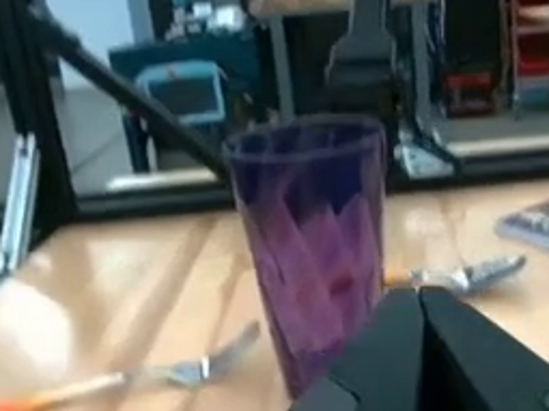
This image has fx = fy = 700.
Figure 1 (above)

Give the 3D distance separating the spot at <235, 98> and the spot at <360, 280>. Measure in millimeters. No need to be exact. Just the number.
2539
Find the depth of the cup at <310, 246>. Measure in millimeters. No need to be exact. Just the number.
363
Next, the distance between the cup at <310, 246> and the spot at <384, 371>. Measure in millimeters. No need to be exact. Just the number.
289
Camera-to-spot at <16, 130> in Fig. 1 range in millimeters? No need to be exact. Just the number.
766
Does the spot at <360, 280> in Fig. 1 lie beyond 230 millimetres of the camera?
yes
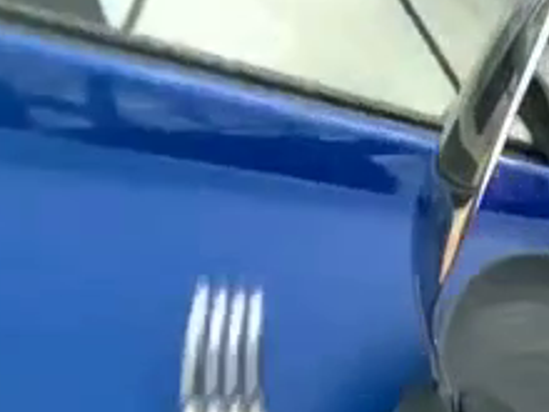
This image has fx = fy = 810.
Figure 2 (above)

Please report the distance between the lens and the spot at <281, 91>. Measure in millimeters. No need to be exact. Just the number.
340
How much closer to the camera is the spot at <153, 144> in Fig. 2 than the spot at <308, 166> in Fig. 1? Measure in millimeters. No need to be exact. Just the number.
61
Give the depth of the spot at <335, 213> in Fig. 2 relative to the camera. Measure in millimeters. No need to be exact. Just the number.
324
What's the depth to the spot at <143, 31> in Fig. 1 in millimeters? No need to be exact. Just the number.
4884
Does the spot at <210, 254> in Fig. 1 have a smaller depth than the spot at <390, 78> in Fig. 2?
yes
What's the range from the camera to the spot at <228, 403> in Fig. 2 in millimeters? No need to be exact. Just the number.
223
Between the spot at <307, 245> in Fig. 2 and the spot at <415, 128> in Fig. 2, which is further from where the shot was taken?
spot at <415, 128> in Fig. 2
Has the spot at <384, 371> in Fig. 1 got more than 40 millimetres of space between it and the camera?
yes
